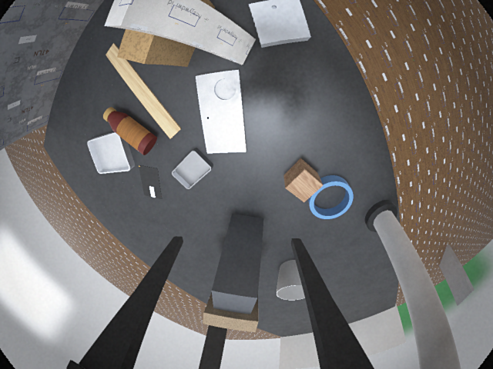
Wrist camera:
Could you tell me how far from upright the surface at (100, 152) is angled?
88°

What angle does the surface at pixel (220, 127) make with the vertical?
90°

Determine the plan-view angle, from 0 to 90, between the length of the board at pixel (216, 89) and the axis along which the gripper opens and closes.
86°

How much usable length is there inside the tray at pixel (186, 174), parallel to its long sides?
75 mm

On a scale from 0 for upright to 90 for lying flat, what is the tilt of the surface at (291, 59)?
90°

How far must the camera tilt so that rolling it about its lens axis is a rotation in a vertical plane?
58°

